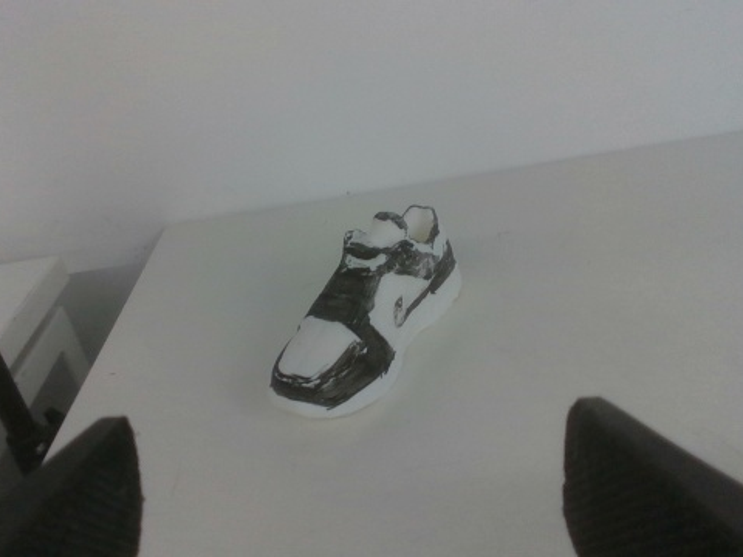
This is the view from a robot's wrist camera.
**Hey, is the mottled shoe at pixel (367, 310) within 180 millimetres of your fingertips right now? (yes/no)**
no

